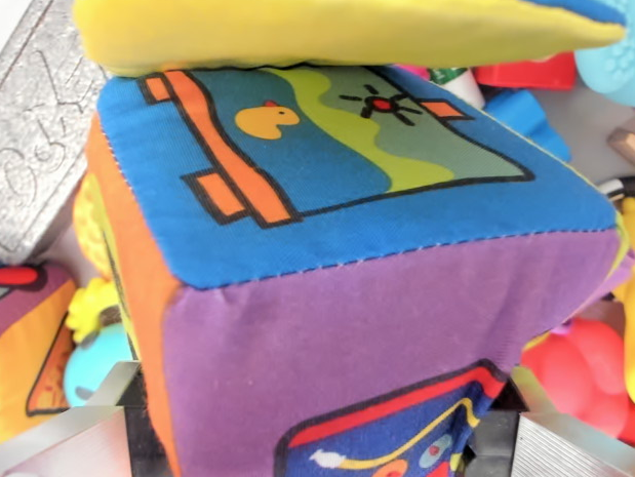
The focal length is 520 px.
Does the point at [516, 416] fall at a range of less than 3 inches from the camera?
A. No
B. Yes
A. No
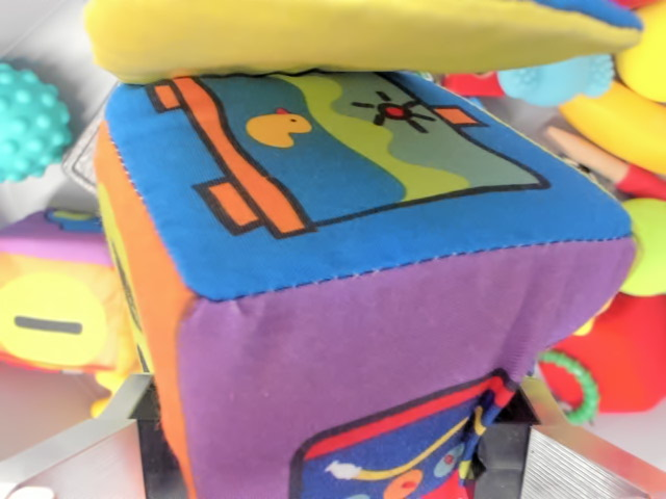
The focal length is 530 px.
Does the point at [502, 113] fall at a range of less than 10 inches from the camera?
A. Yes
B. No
B. No
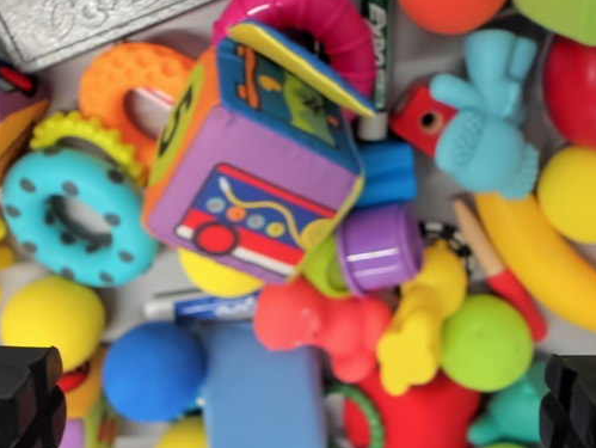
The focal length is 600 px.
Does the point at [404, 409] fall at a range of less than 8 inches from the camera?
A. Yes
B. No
B. No
